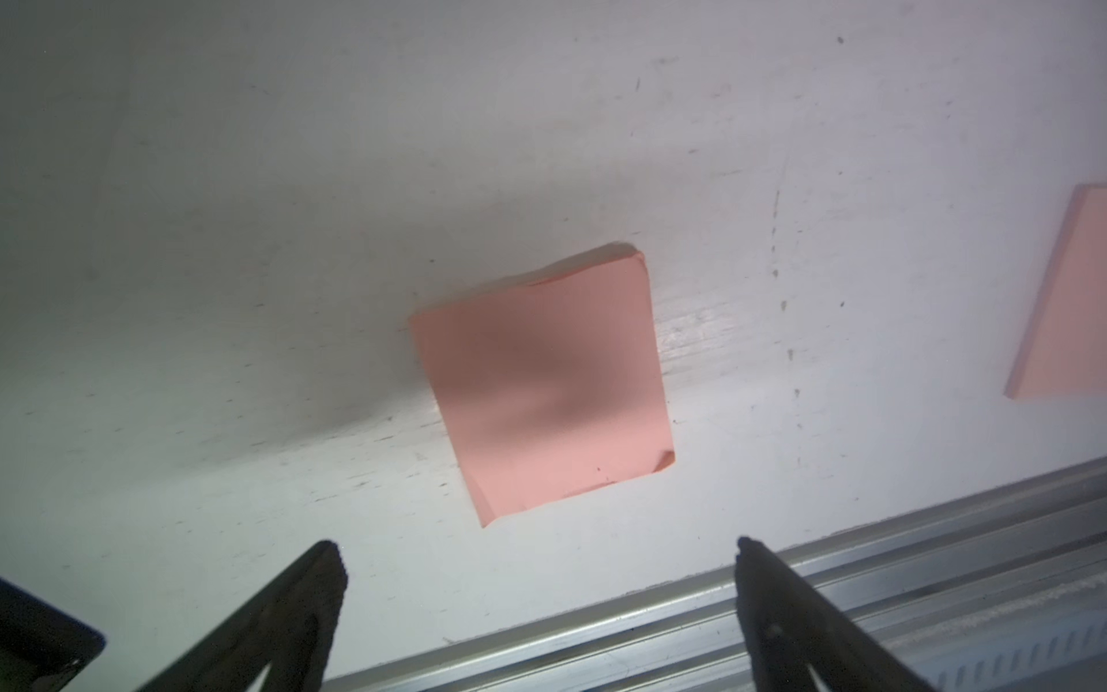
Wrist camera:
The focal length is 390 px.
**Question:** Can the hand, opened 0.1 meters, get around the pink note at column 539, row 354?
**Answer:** yes

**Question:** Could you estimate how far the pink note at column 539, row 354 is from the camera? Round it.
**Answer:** about 13 centimeters

